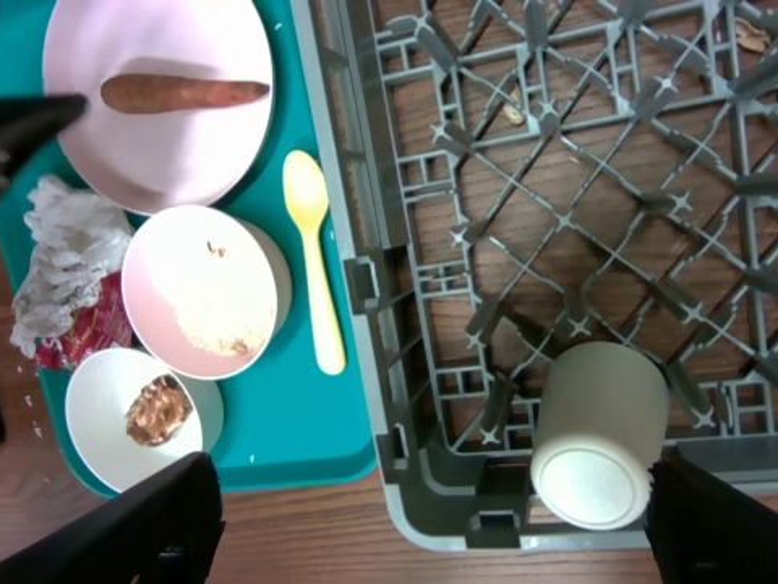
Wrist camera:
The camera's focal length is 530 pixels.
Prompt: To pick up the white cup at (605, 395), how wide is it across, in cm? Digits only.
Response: 6.0

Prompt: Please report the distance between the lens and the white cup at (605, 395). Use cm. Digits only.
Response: 27.1

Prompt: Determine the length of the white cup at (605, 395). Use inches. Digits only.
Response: 4.1

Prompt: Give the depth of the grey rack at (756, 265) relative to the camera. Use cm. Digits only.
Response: 30.4

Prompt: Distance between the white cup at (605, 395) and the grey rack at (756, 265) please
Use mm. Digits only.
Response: 125

